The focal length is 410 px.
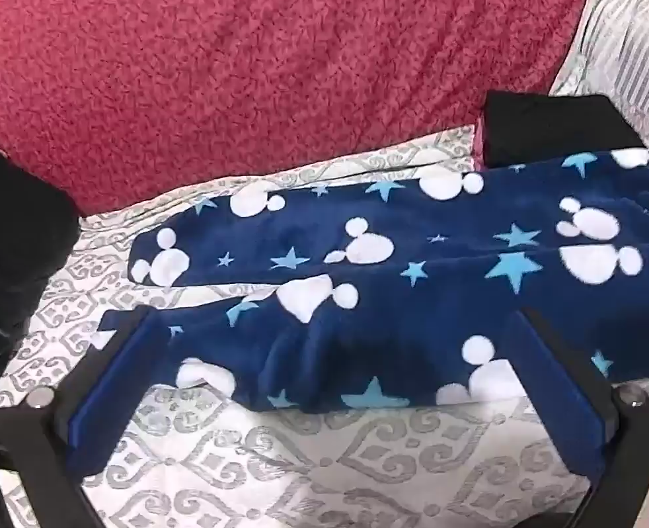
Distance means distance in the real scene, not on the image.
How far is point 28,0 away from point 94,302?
48.7 cm

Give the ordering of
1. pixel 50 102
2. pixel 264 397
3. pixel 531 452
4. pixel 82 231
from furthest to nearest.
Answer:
1. pixel 82 231
2. pixel 50 102
3. pixel 264 397
4. pixel 531 452

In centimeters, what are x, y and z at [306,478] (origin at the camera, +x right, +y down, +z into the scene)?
(-1.4, 15.6, 26.6)

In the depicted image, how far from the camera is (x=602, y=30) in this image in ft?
1.675

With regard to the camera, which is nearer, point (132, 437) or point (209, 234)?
point (132, 437)

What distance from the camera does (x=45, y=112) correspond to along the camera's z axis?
0.518 metres

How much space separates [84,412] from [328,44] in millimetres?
587

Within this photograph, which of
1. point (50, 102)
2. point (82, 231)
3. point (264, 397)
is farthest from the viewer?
point (82, 231)

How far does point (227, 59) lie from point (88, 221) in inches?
15.42

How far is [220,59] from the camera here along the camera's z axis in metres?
0.530

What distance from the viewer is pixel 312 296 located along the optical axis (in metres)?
0.353

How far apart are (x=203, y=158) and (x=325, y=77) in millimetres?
234

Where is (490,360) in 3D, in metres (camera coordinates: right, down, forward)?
(0.124, 0.077, 0.286)

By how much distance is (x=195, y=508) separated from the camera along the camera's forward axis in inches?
10.20

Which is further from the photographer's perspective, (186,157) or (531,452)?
(186,157)

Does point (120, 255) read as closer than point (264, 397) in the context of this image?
No

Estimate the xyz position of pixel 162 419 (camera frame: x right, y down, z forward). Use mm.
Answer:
(-150, 149, 342)

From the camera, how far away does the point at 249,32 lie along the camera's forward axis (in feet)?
1.675

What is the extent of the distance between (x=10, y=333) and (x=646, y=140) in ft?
3.483

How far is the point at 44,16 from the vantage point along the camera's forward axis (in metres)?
0.431

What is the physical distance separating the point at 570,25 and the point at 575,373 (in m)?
0.764

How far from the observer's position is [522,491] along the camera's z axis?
224 mm

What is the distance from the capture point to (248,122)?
59.8cm
